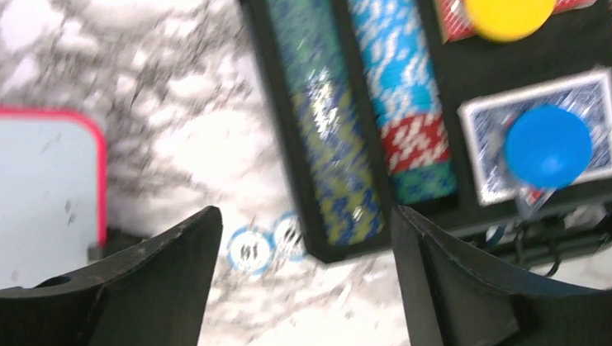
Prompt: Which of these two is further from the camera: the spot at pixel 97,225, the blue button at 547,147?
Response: Of the spot at pixel 97,225 and the blue button at 547,147, the more distant from the viewpoint is the spot at pixel 97,225.

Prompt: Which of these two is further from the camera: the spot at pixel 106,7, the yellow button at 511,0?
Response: Of the spot at pixel 106,7 and the yellow button at 511,0, the more distant from the viewpoint is the spot at pixel 106,7.

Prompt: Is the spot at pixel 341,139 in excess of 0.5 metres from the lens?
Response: no

